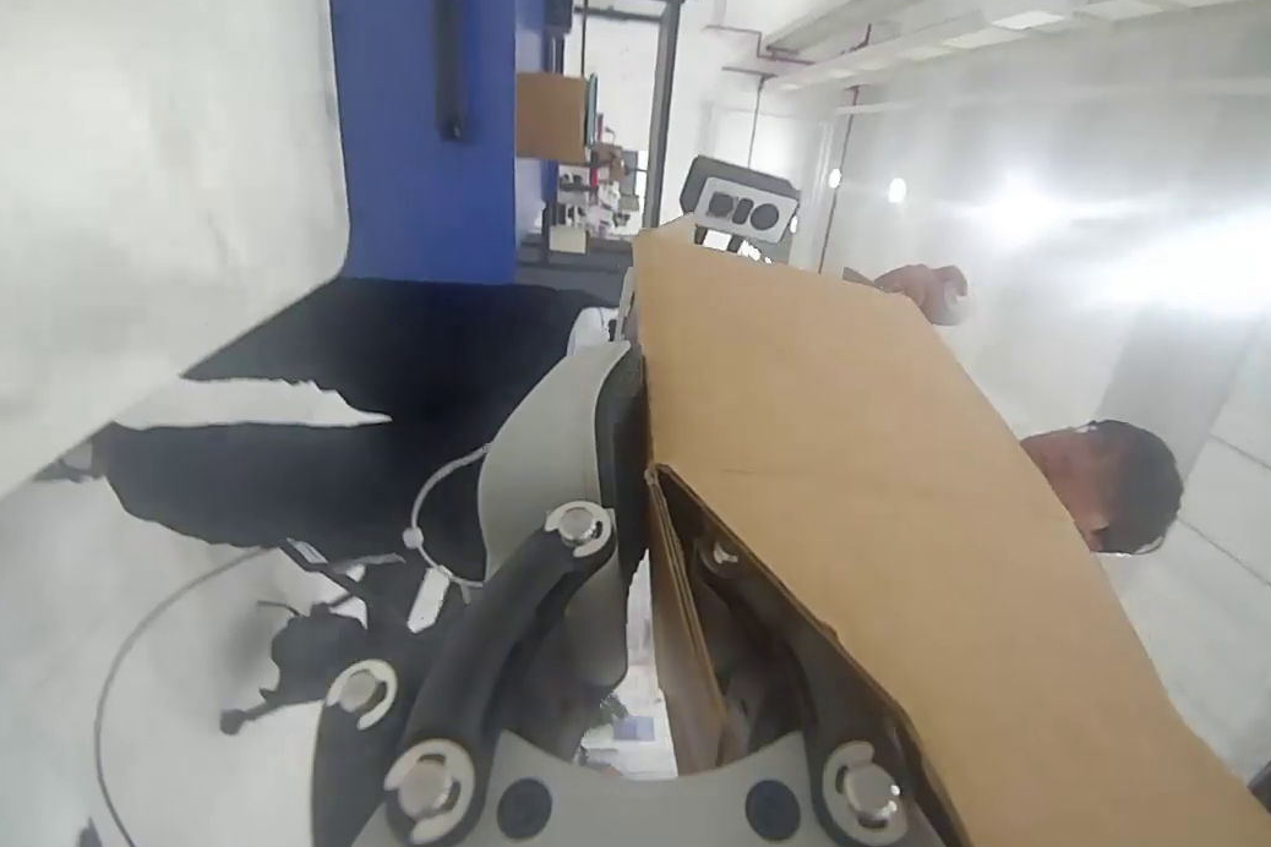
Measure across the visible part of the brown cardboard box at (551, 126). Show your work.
Physical span ≈ 8.2 cm
Edge pixels: (551, 74), (551, 159)
Span in pixels = 159 − 74 = 85 px
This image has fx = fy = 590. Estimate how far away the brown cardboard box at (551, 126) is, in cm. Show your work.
Depth = focal length × physical span / span in pixels = 590 × 8.2 / 85 = 56.9 cm
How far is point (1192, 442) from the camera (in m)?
4.618
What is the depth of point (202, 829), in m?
1.339
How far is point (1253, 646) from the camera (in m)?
3.811
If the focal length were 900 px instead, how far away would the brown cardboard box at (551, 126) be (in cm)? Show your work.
Depth = focal length × physical span / span in pixels = 900 × 8.2 / 85 = 86.8 cm
